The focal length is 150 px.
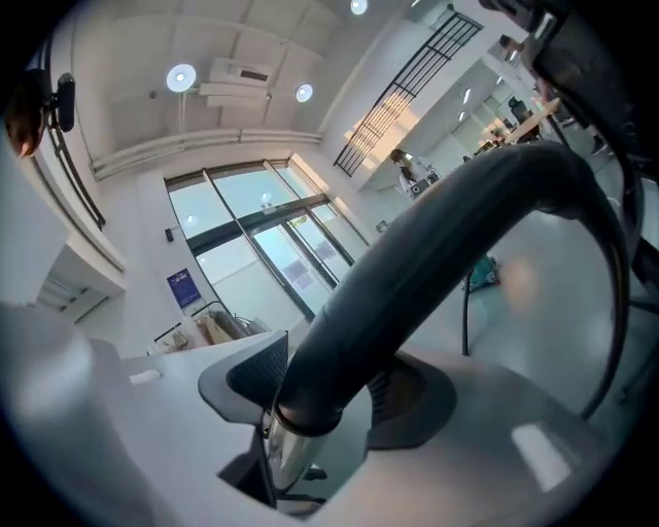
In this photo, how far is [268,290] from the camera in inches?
91.58

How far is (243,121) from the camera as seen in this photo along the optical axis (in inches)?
130.69

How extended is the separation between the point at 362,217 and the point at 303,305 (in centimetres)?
284.4

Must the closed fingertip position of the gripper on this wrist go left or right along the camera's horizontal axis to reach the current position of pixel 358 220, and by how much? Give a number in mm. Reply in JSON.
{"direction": "right", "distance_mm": 850}

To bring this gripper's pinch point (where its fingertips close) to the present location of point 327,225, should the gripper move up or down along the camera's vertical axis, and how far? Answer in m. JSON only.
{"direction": "up", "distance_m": 0.840}

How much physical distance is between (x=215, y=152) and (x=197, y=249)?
2345 millimetres

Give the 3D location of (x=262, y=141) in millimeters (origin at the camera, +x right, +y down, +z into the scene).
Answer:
(-1665, -3037, 3331)

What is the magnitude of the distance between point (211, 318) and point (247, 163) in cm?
385.9

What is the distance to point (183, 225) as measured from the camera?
6.572 feet

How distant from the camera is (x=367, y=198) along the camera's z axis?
4.815 meters

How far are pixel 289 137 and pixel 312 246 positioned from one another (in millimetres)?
3415

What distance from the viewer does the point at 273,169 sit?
3671mm

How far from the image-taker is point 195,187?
239.2cm

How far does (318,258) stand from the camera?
10.113 ft

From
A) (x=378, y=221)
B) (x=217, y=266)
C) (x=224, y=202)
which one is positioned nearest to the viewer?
(x=217, y=266)

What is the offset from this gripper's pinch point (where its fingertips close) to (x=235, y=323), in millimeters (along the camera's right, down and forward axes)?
(-866, 571, 1208)

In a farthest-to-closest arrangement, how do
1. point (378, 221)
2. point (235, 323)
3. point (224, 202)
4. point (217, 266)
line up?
point (378, 221)
point (224, 202)
point (217, 266)
point (235, 323)

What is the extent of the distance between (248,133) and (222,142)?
25.83 inches

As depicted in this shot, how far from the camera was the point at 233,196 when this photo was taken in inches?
109.37

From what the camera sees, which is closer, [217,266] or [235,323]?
[235,323]

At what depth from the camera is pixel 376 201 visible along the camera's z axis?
5058 millimetres

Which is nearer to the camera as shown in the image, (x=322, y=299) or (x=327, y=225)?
(x=322, y=299)

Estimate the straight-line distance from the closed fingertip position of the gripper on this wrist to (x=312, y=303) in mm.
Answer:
2599

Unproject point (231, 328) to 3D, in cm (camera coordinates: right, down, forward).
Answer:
(-89.7, 66.2, 127.1)

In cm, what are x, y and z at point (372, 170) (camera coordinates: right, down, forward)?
(131.5, -254.2, 406.2)

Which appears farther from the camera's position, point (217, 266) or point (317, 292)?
point (317, 292)

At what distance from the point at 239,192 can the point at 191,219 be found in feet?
3.790
